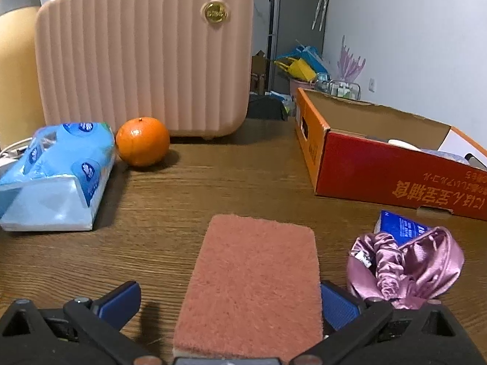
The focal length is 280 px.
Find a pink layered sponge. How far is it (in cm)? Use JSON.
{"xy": [251, 303], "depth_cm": 12.9}
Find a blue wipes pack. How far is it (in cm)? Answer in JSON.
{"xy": [54, 188], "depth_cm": 18.4}
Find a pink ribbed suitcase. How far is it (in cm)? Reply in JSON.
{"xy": [160, 46], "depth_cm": 27.9}
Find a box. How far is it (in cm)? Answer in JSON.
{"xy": [351, 162], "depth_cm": 24.1}
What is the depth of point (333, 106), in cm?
41.4
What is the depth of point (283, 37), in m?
2.33
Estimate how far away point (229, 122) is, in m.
0.35
